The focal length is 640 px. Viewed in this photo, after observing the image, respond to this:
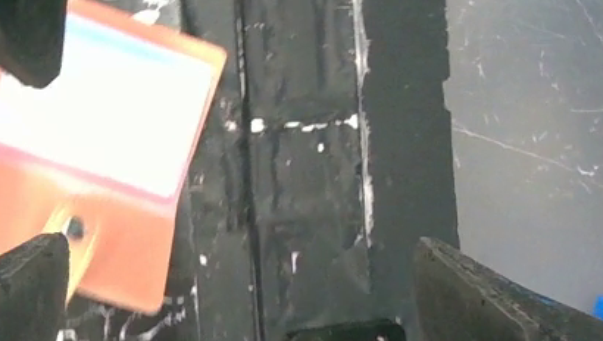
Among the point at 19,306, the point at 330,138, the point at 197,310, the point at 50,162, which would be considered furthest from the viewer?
the point at 330,138

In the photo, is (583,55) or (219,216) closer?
(219,216)

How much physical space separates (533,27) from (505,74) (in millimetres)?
34

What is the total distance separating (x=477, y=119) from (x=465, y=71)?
1.14 inches

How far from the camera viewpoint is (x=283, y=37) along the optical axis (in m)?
0.348

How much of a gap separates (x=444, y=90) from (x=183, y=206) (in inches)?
6.42

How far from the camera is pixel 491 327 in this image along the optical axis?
0.346ft

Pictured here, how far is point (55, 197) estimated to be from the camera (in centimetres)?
27.9

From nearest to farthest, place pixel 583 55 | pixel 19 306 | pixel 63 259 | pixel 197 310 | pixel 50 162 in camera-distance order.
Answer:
1. pixel 19 306
2. pixel 63 259
3. pixel 50 162
4. pixel 197 310
5. pixel 583 55

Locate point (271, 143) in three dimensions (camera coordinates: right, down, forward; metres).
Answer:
(-0.017, -0.015, 0.346)

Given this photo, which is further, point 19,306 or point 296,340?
point 296,340

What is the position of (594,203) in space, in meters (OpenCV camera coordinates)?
(0.179, 0.021, 0.407)

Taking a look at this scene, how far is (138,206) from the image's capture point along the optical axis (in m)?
0.305

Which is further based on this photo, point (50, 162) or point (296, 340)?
point (296, 340)

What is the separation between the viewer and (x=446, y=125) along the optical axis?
37.3 centimetres

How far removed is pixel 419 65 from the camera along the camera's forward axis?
0.368 m

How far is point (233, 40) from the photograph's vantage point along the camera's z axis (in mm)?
341

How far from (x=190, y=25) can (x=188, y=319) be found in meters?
0.155

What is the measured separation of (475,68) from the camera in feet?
1.245

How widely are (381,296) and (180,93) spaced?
0.159 metres

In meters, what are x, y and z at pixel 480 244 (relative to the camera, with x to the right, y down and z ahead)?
(0.103, 0.044, 0.381)

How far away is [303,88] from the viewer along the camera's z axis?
13.82 inches

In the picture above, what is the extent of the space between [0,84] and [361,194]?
197 mm
